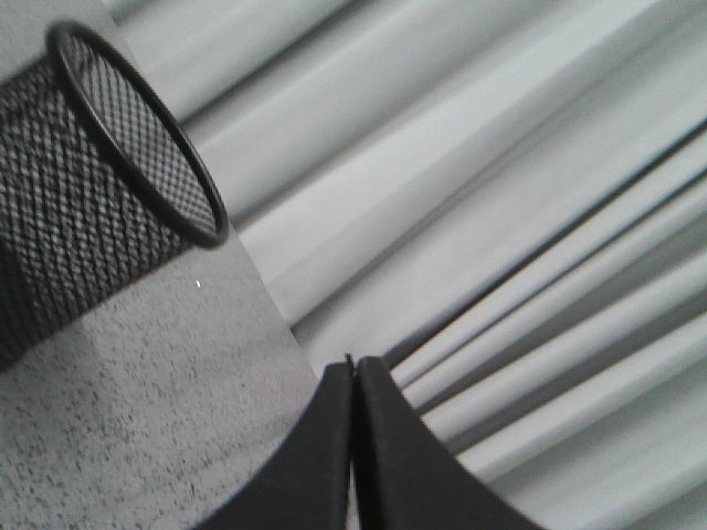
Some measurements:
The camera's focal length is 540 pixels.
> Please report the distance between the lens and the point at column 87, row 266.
roughly 19.9 centimetres
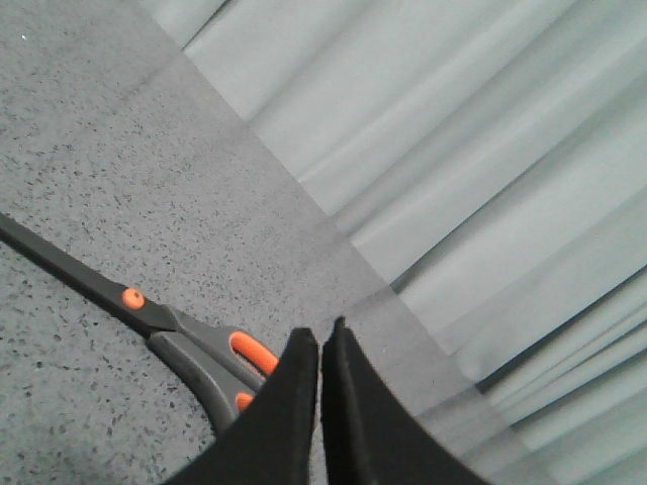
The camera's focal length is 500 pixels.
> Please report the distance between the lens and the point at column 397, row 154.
roughly 62.0 centimetres
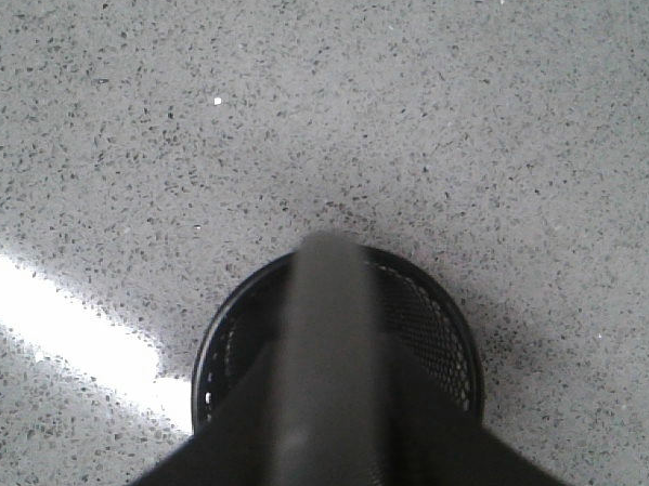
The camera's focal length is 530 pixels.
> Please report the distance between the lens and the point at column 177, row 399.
roughly 24.4 centimetres
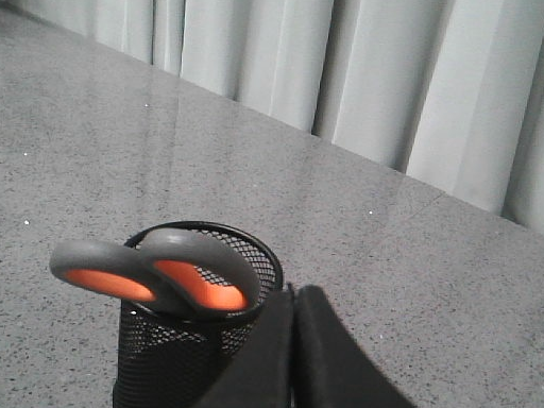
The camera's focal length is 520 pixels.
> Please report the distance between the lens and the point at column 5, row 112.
roughly 64.0 centimetres
